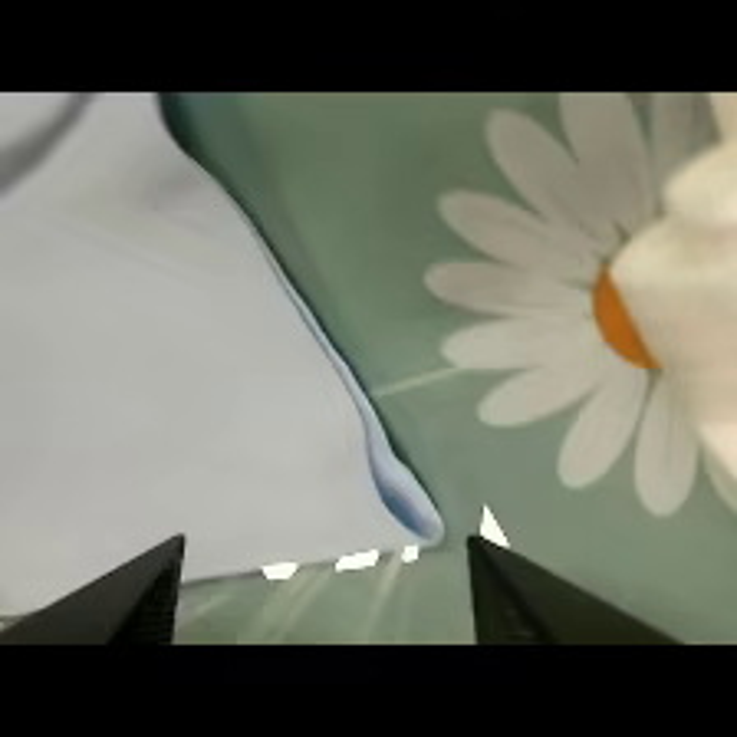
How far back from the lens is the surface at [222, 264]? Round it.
25 centimeters.

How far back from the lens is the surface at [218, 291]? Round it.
25 centimeters.

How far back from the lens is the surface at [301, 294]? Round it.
24 centimeters.

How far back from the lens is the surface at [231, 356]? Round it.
26 centimeters.

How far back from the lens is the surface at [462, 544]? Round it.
26 centimeters.

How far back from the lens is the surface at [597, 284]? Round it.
19 centimeters.

